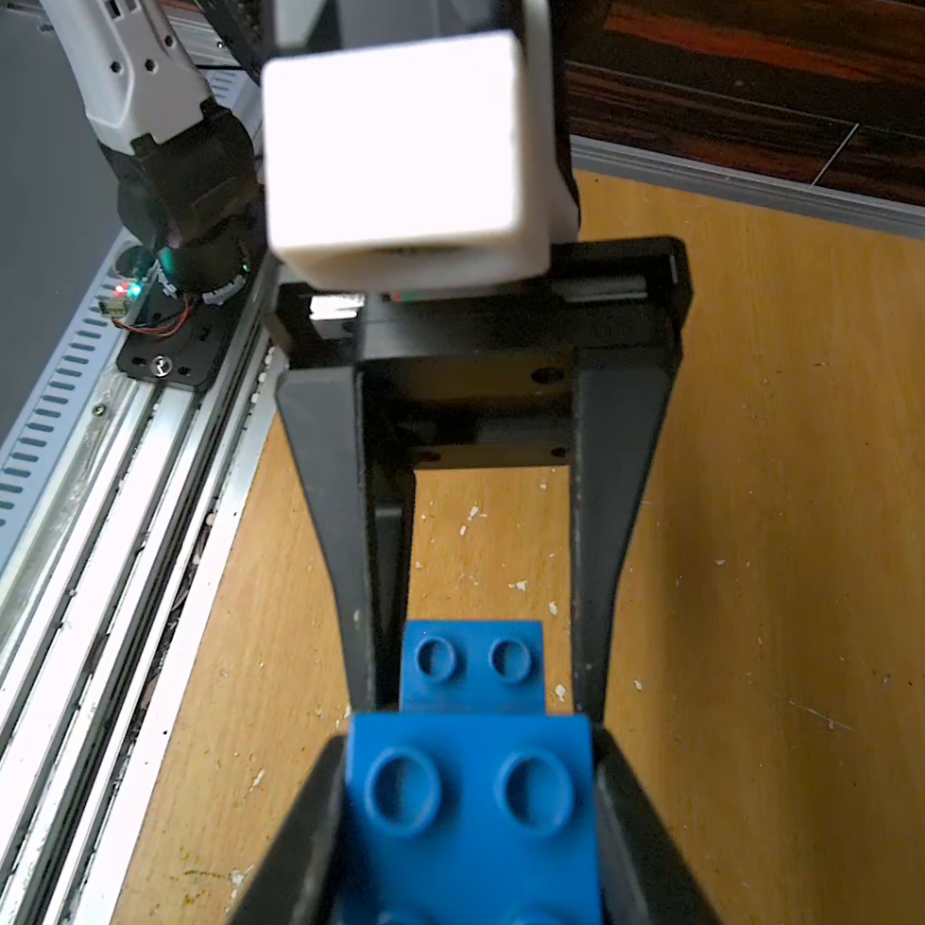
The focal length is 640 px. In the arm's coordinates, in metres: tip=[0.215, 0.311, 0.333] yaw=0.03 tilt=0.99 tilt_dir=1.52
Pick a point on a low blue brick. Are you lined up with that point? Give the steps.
Low blue brick: at (471, 663)
Going straight down, the gripper lands at: (452, 768)
Error right in the picture ≈ 0.002 m
Error up in the picture ≈ 0.014 m
Picture right, in the arm's axes = (cos(yaw), sin(yaw)) = (cos(0.03), sin(0.03)) = (1.000, 0.030)
Picture up, in the arm's axes = (-sin(yaw), cos(yaw)) = (-0.030, 1.000)
Move = error right × picture right + error up × picture up = 0.002 × (1.000, 0.030) + 0.014 × (-0.030, 1.000) = (0.002, 0.014) m
Target = tip + move = (0.215, 0.311) + (0.002, 0.014) = (0.217, 0.325) m
Distance to move = √(0.002² + 0.014²) = 0.014 m
Lined up (within 0.02 m)? 0.014 < 0.02, so yes
